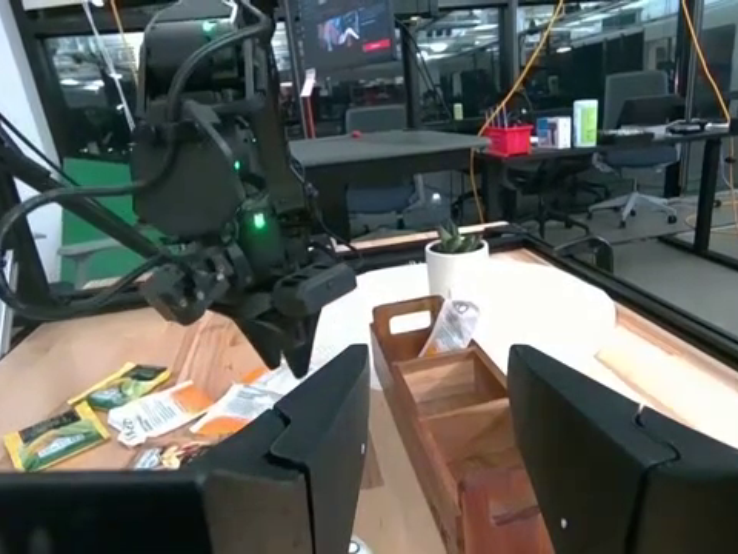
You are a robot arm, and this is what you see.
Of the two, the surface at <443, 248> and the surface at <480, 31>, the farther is the surface at <480, 31>.
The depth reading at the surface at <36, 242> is 70.3 cm.
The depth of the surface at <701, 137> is 239.4 cm.
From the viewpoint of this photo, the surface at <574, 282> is 62.6 cm away.
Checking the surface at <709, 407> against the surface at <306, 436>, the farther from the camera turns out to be the surface at <709, 407>.
